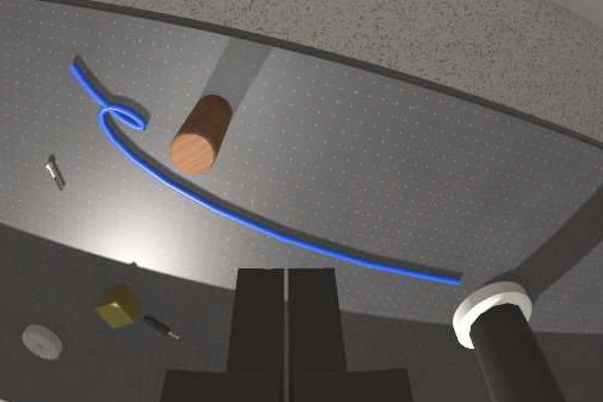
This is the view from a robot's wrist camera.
How much higher or lower than the tool line is the plug, as seen by the wrist camera, in cm? Digits only. Use signs: + is up.
=> -27.8
Looking at the wrist camera feed, what's the up/down separation between the block and the gripper's pointing line, in cm? Digits only. Count up as positive.
=> -22.6
Does the cylinder lie on the left-hand or right-hand side of the gripper?
=> left
Operator check: the plug left or right of TCP?
=> left
